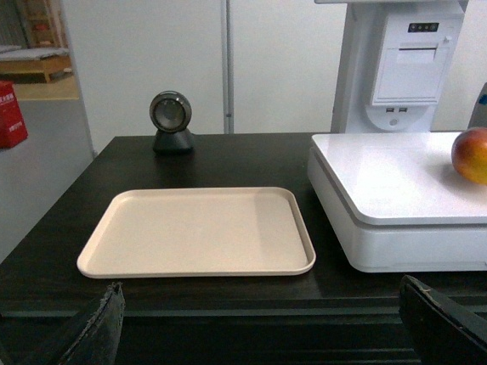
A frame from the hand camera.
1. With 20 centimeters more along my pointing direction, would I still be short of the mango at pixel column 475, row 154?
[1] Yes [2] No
1
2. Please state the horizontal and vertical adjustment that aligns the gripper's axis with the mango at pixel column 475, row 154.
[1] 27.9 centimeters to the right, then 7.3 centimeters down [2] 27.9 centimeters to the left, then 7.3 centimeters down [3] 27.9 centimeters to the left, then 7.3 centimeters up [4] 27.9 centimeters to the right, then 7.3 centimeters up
1
